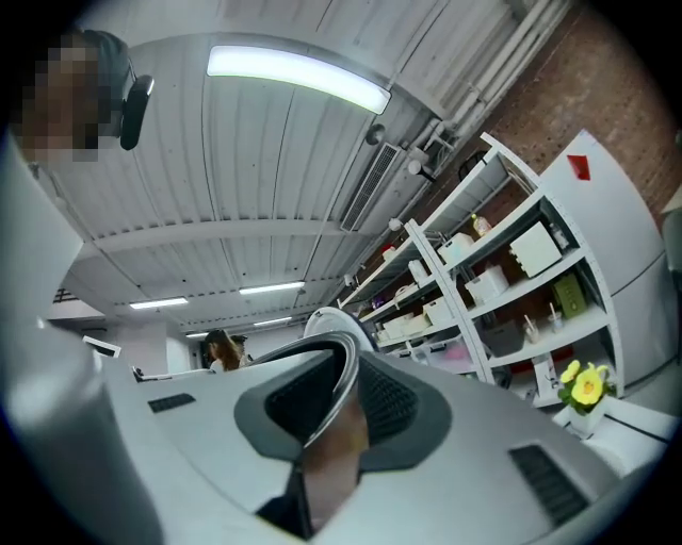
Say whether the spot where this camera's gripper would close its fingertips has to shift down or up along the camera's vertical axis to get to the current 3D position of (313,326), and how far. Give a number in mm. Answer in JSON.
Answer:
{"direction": "down", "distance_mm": 74}

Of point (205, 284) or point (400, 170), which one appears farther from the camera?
point (205, 284)

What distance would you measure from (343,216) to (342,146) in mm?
1046

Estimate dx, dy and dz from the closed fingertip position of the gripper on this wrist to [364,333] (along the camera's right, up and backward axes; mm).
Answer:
(38, -40, -131)

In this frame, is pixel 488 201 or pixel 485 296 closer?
pixel 485 296

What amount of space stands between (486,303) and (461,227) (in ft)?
3.06

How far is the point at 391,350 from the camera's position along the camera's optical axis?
1.90 metres

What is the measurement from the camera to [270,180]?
1465mm

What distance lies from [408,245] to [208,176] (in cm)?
207.4

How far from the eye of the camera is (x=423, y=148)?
4.351 feet

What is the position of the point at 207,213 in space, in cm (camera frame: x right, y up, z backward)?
(-157.6, 68.9, -145.3)

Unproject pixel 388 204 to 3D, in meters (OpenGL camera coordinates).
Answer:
(0.561, 0.878, -1.931)

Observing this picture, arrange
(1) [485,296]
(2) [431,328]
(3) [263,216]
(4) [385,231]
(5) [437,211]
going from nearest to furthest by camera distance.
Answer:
(1) [485,296]
(5) [437,211]
(2) [431,328]
(3) [263,216]
(4) [385,231]

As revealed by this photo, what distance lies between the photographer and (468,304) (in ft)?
4.85

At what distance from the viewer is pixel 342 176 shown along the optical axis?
1.48 meters

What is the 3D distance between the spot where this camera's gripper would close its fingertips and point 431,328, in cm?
154.6

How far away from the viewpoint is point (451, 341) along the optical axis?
1.08 m

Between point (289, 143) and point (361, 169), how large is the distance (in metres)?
0.87

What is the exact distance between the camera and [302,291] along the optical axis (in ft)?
11.04

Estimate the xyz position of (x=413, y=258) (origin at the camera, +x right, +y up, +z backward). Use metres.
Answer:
(0.843, 0.185, -1.861)

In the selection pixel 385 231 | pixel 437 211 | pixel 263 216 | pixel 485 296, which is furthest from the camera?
pixel 385 231

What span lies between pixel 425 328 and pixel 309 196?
195.1 cm

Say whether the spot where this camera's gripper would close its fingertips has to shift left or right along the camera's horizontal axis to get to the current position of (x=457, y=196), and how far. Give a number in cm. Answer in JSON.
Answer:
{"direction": "right", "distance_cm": 86.9}

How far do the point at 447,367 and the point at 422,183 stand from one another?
202.2 cm

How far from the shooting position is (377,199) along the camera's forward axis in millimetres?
1863

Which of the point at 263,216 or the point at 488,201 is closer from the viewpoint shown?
the point at 488,201

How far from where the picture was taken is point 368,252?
2850 mm
